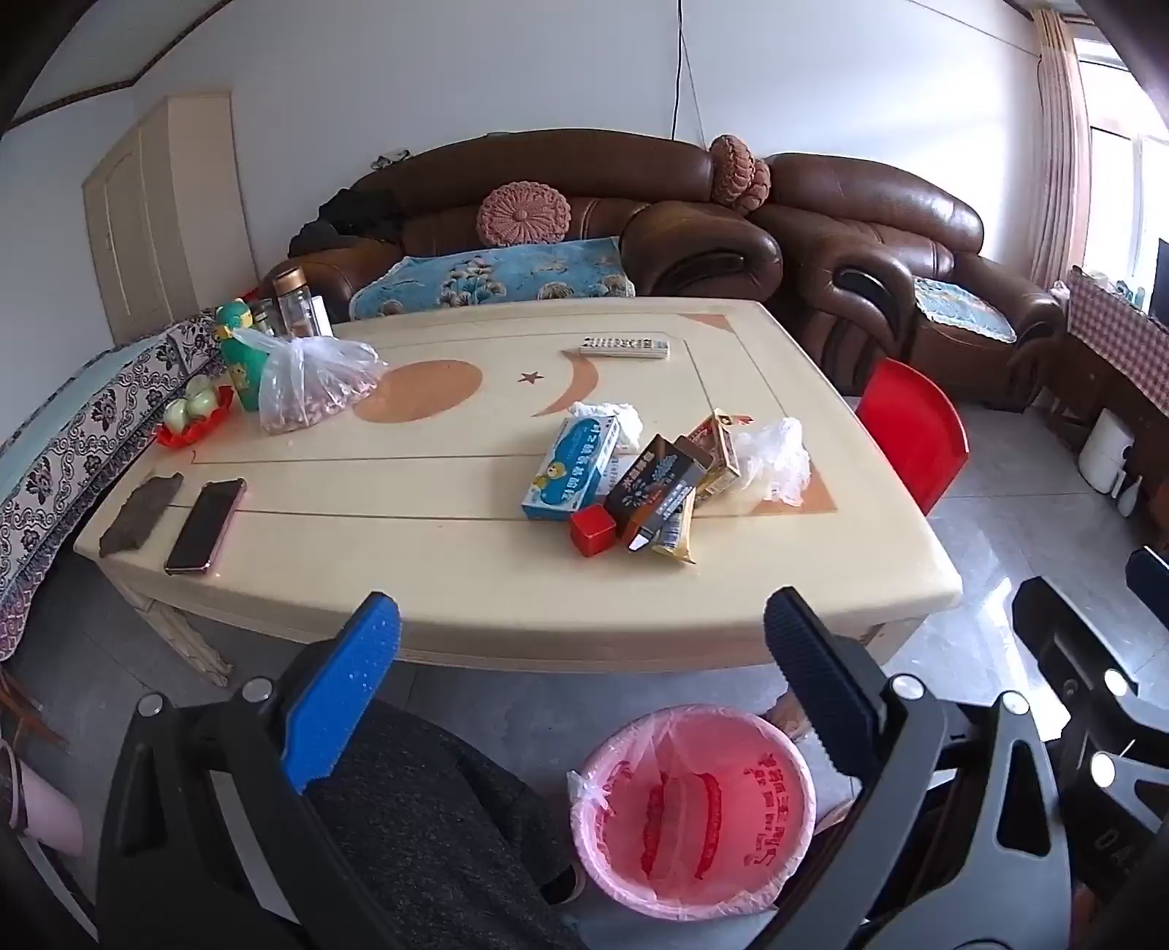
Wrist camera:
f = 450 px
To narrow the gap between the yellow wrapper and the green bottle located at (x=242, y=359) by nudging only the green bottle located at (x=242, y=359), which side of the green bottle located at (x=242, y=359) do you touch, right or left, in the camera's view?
left
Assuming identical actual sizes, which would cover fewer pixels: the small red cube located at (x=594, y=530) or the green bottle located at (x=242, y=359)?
the green bottle
